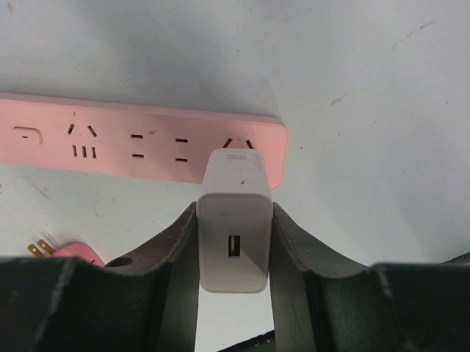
When passing the strip over to the charger, does the object travel leftward in the photo?
(a) yes
(b) no
b
In image terms, which way, left or right, should the gripper shift to go from the charger over to the strip?
(a) left
(b) right
a
Suppose a depth-based mist overlay is applied to the picture. Which of the strip or the charger would be hidden more by the mist?
(a) the strip
(b) the charger
a
With only the camera's flash lighting them and equally reflective surfaces, which should I tell someone will look dimmer, the charger or the strip?
(a) the charger
(b) the strip
b
